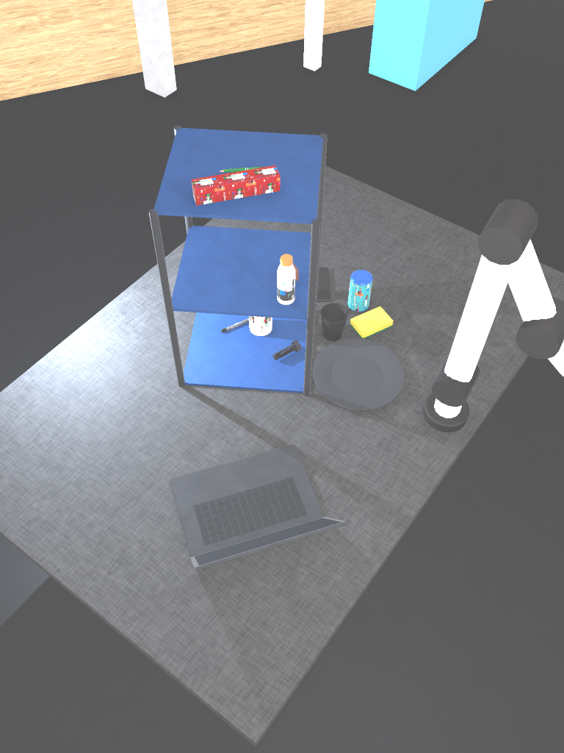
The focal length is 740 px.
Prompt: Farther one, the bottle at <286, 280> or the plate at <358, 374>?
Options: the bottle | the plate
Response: the plate

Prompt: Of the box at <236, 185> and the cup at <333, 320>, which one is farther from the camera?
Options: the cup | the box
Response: the cup

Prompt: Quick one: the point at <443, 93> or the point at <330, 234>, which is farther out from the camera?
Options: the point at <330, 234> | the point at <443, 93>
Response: the point at <443, 93>

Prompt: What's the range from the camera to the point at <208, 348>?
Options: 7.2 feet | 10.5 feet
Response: 7.2 feet

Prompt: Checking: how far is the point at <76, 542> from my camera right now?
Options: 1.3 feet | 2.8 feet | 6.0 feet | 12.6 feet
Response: 6.0 feet

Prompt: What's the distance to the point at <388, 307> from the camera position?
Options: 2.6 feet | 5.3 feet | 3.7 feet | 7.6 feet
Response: 7.6 feet

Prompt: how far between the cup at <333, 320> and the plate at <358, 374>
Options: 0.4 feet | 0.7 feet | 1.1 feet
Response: 0.7 feet

